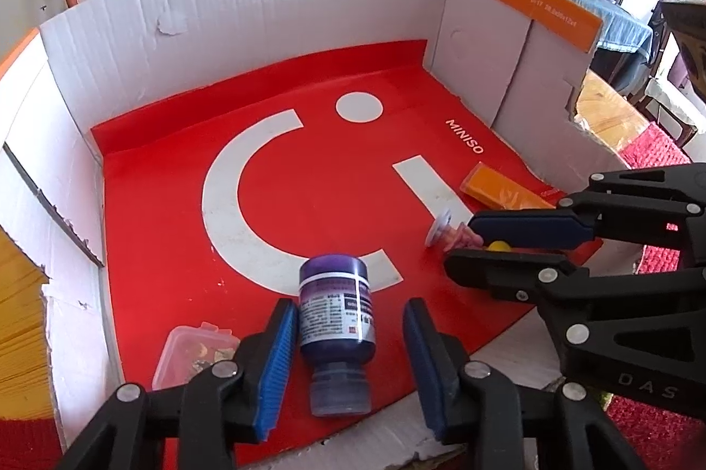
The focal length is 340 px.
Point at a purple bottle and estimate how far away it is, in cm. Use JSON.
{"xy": [336, 324], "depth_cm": 10.5}
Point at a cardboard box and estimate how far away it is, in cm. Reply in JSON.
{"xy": [295, 8], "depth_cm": 17.7}
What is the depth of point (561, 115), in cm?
16.7
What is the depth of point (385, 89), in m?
0.23
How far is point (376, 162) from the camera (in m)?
0.19
